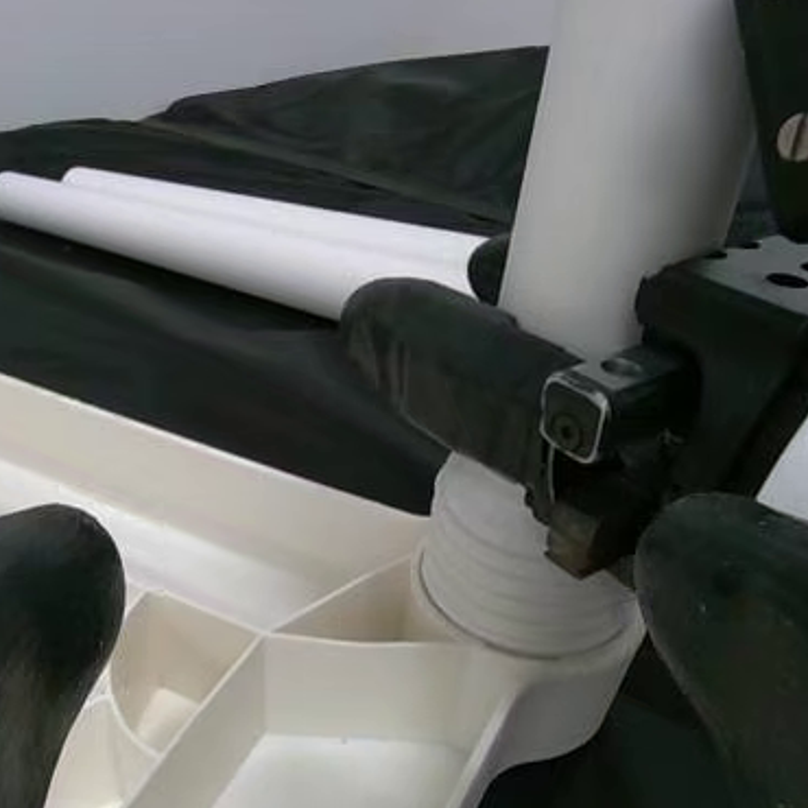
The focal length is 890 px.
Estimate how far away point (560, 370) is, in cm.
13.9
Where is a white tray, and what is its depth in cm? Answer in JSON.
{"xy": [287, 745], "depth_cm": 22.5}
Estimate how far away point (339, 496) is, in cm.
25.4
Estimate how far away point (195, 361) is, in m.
0.40
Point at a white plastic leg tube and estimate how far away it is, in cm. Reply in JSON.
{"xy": [300, 271], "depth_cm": 40.2}
